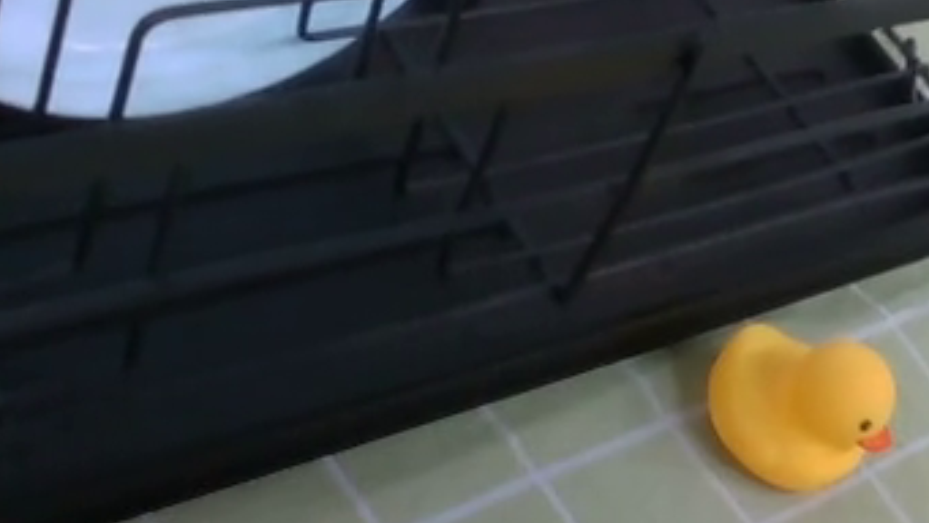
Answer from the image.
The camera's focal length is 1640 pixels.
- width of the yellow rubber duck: 52 mm.
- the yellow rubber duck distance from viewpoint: 456 mm.
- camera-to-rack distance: 454 mm.
